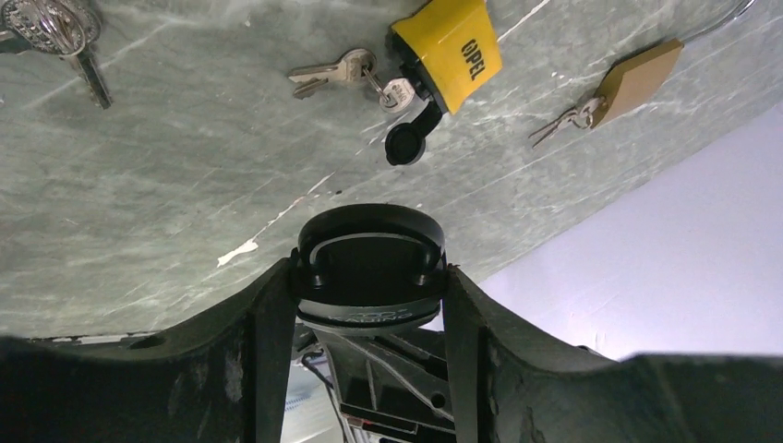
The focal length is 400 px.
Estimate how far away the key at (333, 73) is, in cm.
18.2
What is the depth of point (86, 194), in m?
0.178
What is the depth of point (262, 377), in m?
0.099
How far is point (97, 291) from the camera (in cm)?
24.7
